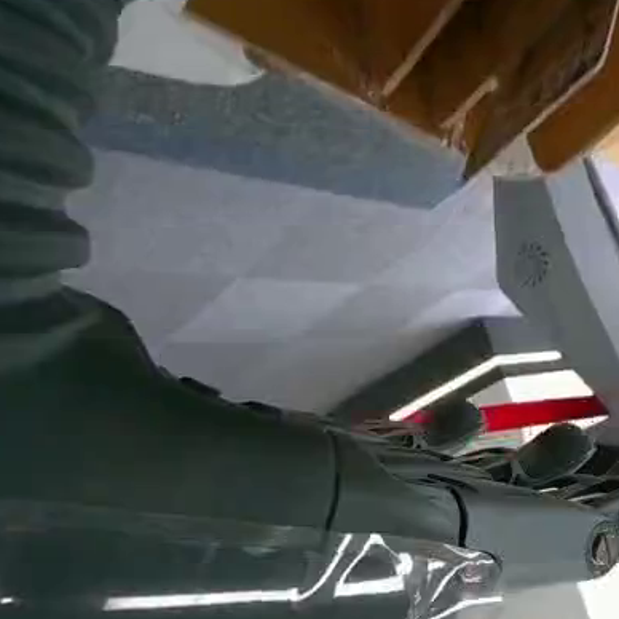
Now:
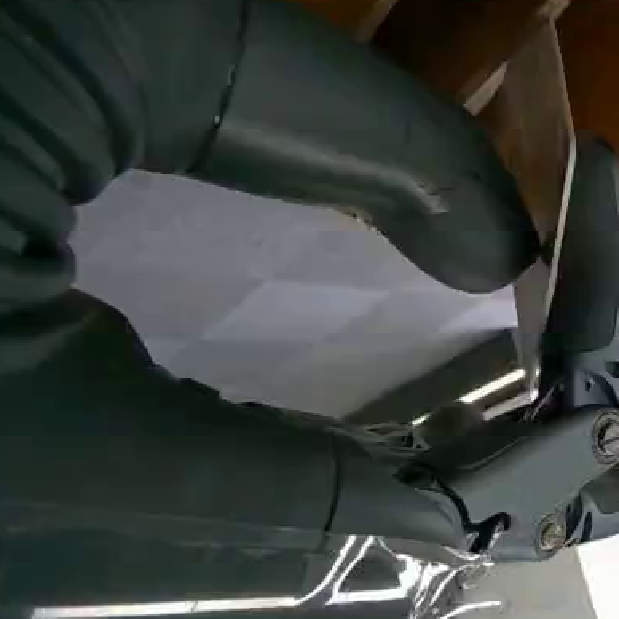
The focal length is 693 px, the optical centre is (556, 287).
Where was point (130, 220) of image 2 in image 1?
[100, 219]
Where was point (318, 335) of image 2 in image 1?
[292, 332]
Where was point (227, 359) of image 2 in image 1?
[200, 360]
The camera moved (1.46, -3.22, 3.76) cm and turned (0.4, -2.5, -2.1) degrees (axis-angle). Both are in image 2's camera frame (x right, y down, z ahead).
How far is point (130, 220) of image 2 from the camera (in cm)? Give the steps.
Match in image 1: (100, 219)
Lens distortion: small
Corrected for the turn = (100, 219) rotated by (-0.4, 2.5, 2.1) degrees = (145, 210)
Disparity in x = 145 − 130 = 15 px
Pixels from centre = 145 − 556 = -411 px
Depth = (focal length × move right − pixels from centre × move ahead) / disparity = (693 × 1.46 − (-411) × 3.76) / 15 = (1011.78 − (-1545.36)) / 15 = 2557.14 / 15 = 170.5 cm
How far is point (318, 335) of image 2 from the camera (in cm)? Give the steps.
Match in image 1: (292, 332)
Lens distortion: small
Corrected for the turn = (292, 332) rotated by (-0.4, 2.5, 2.1) degrees = (324, 327)
Disparity in y = 327 − 335 = -8 px, too small to triangulate
Depth by eye ≈ 273.5 cm
